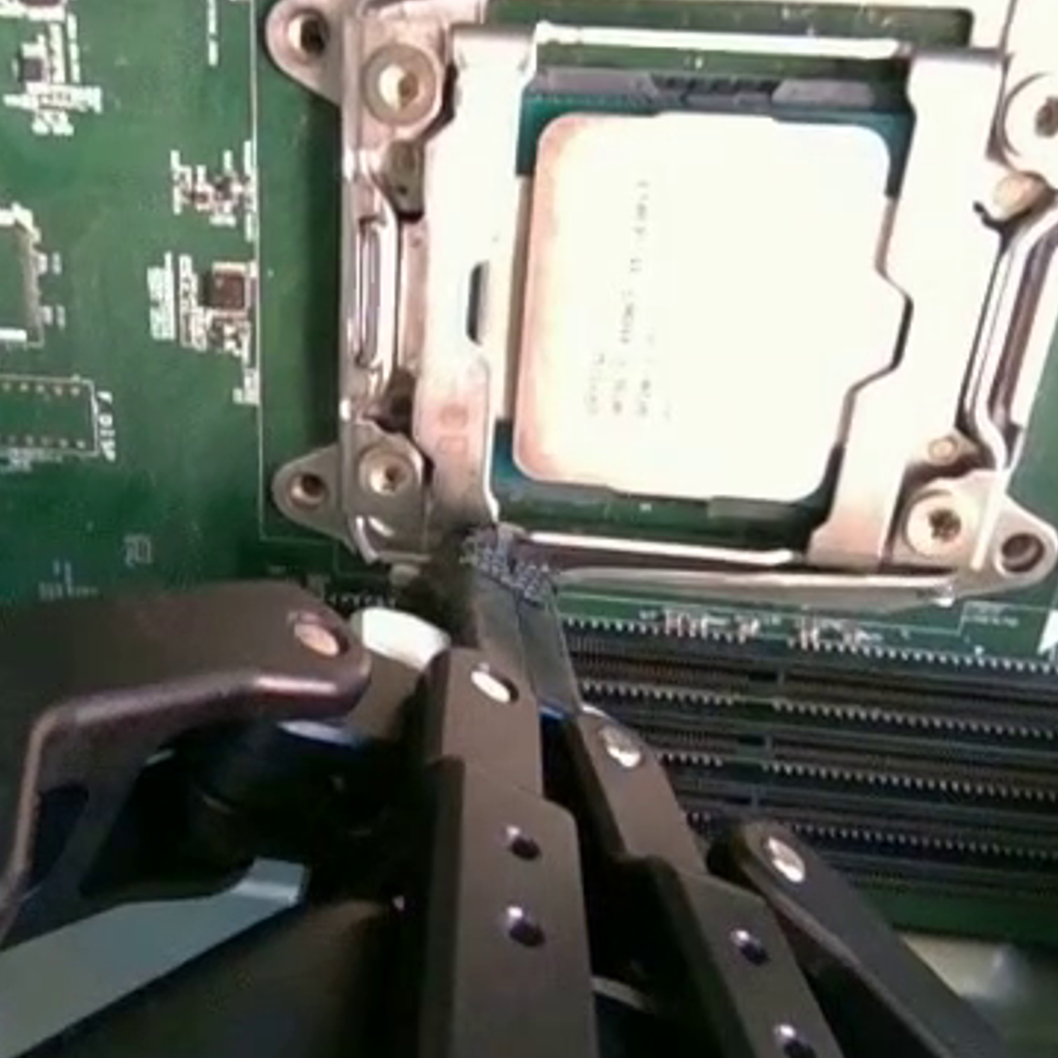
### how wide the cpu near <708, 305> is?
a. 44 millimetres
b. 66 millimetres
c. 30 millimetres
a

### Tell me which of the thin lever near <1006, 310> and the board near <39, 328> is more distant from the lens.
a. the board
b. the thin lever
a

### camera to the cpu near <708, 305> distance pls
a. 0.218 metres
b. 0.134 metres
b

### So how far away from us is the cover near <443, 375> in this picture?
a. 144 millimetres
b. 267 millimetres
a

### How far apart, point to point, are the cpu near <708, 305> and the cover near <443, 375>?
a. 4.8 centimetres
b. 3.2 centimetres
b

